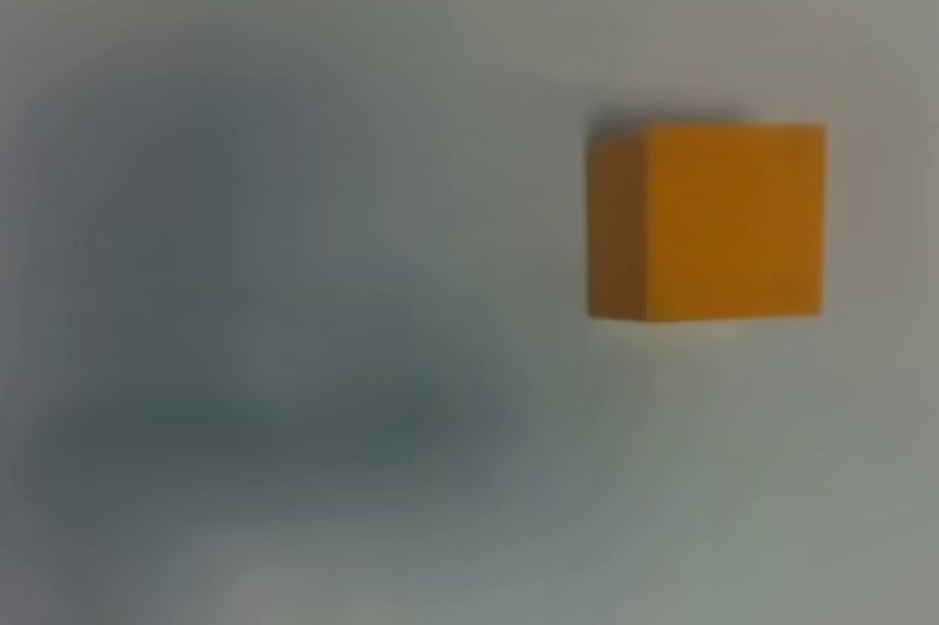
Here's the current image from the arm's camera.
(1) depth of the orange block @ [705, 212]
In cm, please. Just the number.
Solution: 27.1
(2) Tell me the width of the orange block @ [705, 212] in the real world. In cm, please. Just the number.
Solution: 5.3
